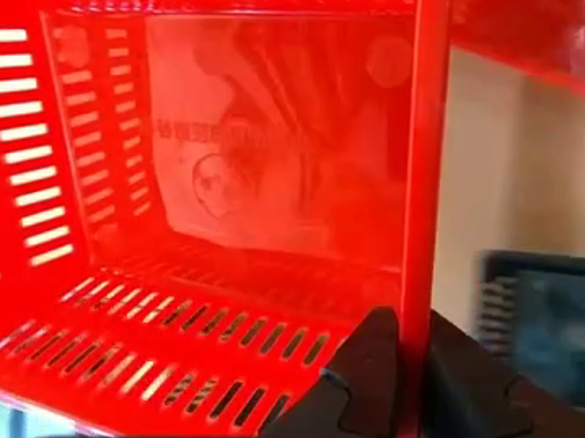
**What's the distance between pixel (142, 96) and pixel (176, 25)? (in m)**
0.034 meters.

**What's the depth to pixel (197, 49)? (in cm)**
21.9 centimeters.

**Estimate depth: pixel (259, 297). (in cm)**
22.9 centimeters.

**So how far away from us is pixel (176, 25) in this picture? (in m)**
0.221 meters.

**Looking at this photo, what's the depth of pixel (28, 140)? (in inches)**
9.2 inches.

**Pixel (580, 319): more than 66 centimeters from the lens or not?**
No.

